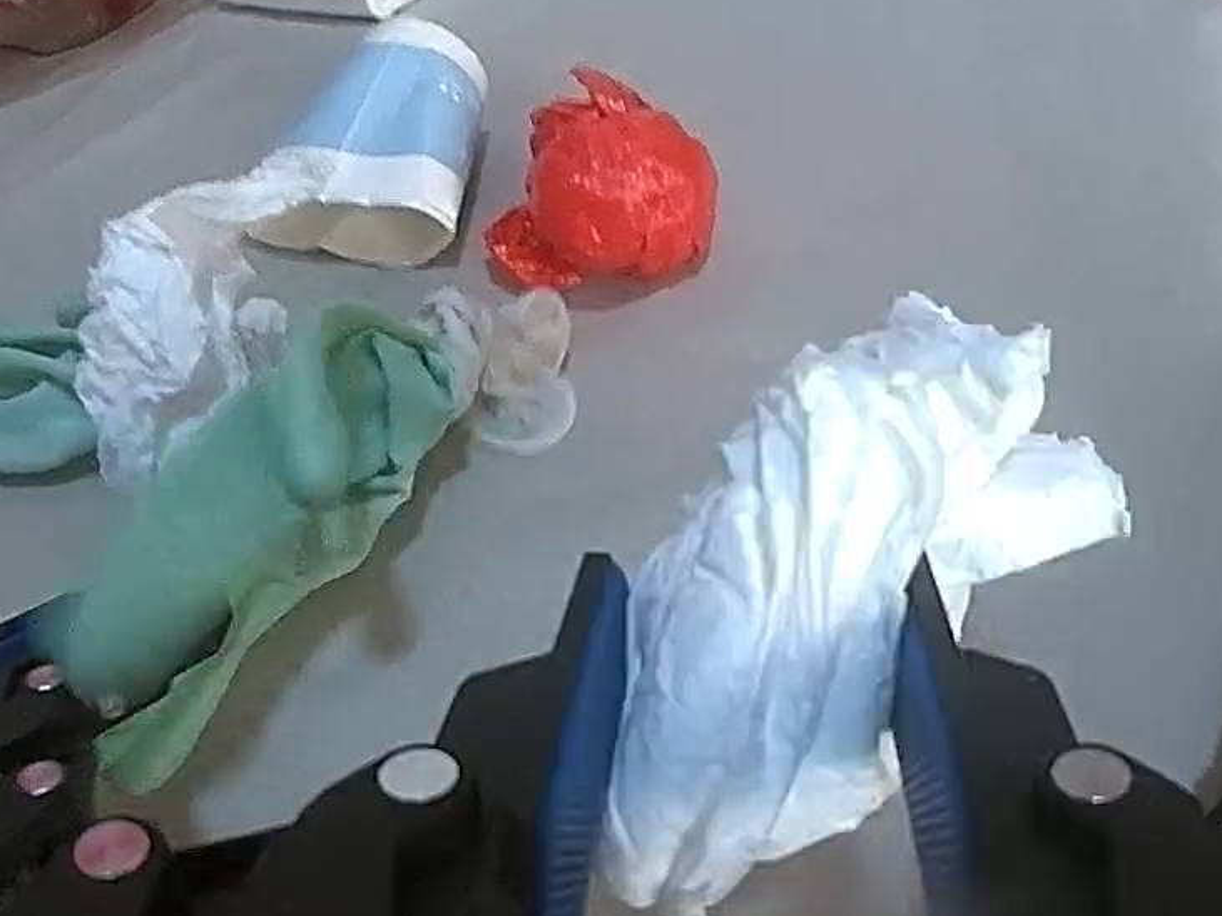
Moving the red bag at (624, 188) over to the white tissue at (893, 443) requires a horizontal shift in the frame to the right.
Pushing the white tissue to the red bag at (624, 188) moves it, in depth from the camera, farther
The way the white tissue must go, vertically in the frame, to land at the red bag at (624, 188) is up.
